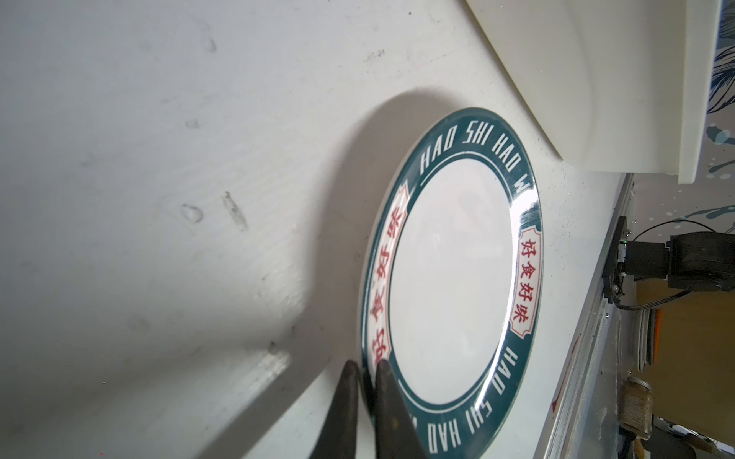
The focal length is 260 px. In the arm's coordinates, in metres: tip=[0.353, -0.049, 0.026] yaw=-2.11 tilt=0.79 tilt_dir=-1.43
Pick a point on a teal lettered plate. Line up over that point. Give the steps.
Teal lettered plate: at (450, 295)
Spot straight below the gripper: (342, 357)
Gap right in the image ≈ 0.063 m
Gap up in the image ≈ 0.014 m
Image right, in the arm's axes = (cos(yaw), sin(yaw)) = (cos(-2.11), sin(-2.11)) = (-0.513, -0.858)
Image up, in the arm's axes = (-sin(yaw), cos(yaw)) = (0.858, -0.513)
Move = gap right · image right + gap up · image up = 0.063 · (-0.513, -0.858) + 0.014 · (0.858, -0.513) = (-0.020, -0.061) m
New position = tip + move = (0.353, -0.049) + (-0.020, -0.061) = (0.333, -0.110) m
Distance to move = √((-0.020)² + (-0.061)²) = 0.064 m
Lined up before moving (within 0.02 m)? 0.064 ≥ 0.02, so no
